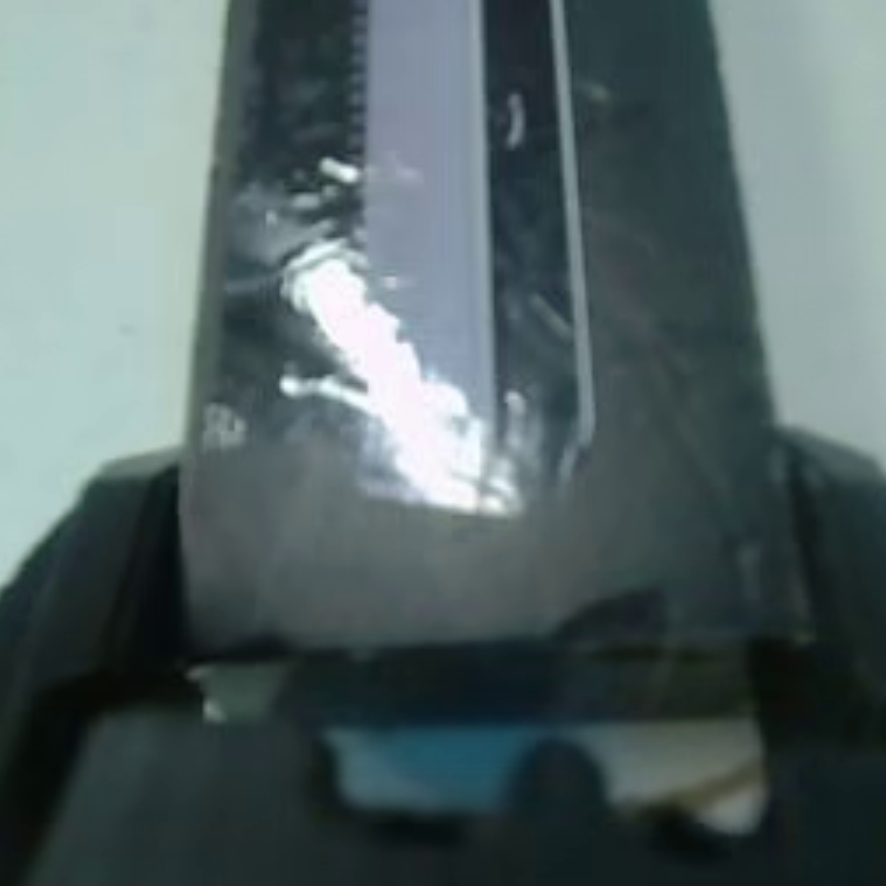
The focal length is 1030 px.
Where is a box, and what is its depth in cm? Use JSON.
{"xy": [485, 421], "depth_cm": 9.4}
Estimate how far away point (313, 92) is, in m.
0.11
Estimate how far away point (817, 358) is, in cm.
12.3
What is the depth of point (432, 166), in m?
0.10
